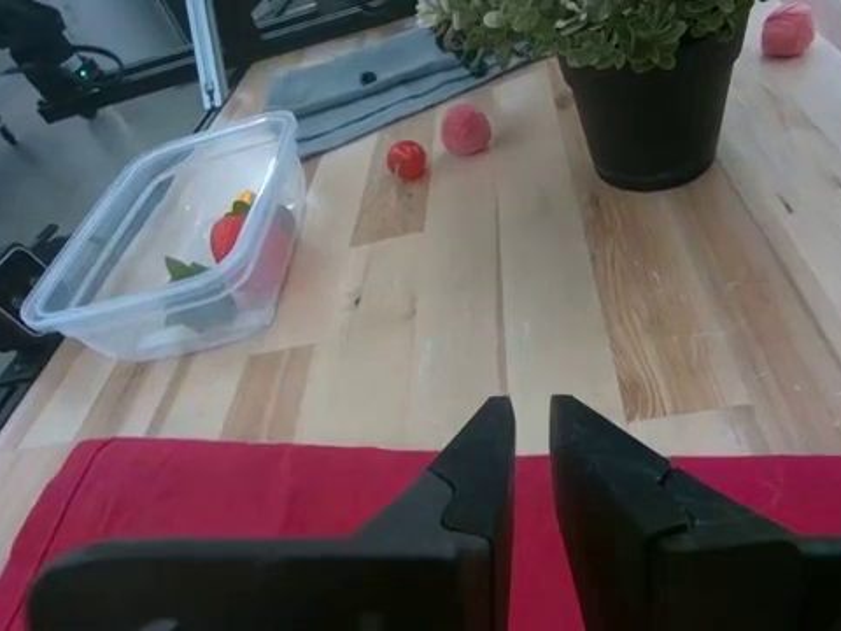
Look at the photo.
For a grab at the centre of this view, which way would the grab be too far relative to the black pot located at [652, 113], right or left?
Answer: Left.
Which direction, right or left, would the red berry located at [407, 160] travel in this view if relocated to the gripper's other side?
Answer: Right.
